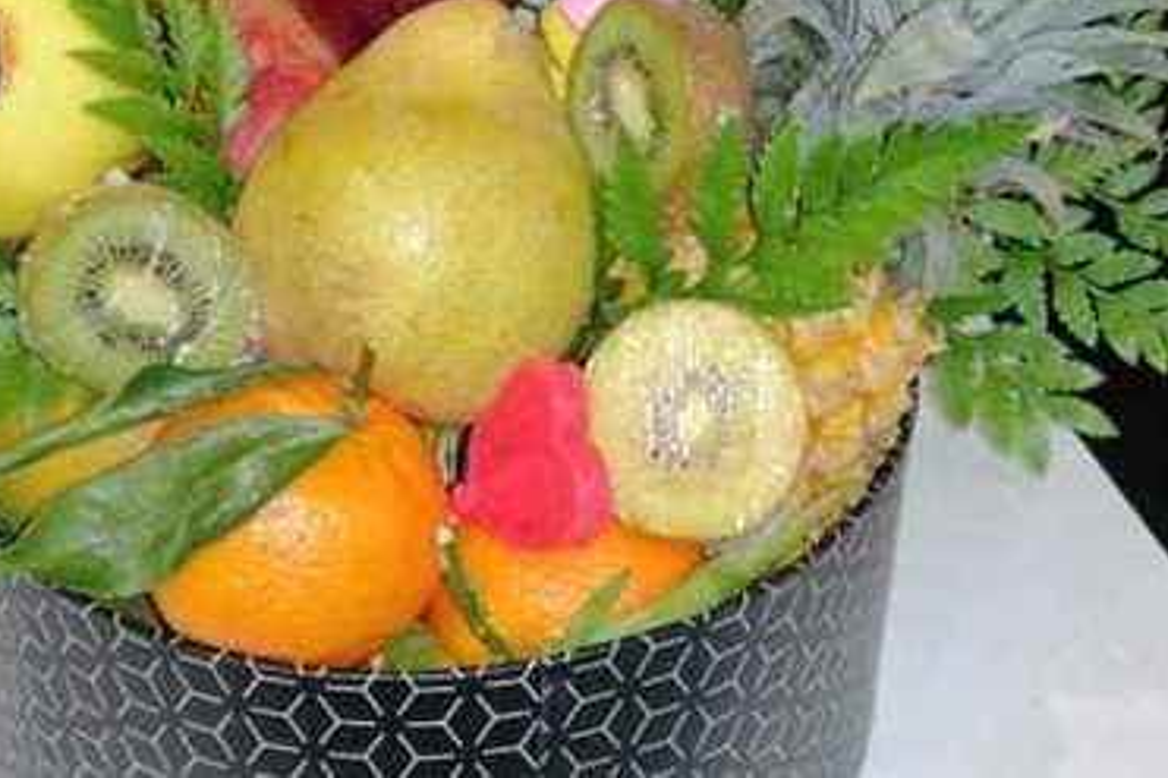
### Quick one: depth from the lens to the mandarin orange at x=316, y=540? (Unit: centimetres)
78.2cm

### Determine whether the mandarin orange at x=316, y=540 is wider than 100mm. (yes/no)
No

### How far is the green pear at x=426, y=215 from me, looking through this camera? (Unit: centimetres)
80.0cm

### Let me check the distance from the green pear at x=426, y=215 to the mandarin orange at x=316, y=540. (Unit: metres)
0.080m

